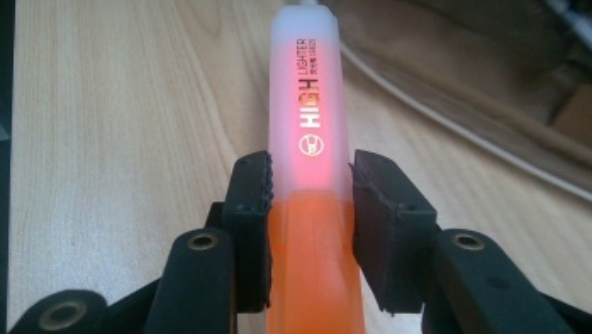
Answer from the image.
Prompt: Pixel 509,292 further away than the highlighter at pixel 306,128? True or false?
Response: false

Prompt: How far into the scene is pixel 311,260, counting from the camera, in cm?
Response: 8 cm

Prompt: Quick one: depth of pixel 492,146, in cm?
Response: 14 cm

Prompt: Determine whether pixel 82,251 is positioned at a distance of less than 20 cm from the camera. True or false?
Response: true

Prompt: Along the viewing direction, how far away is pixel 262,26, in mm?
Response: 182 mm

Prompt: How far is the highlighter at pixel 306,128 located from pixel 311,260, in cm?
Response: 3 cm

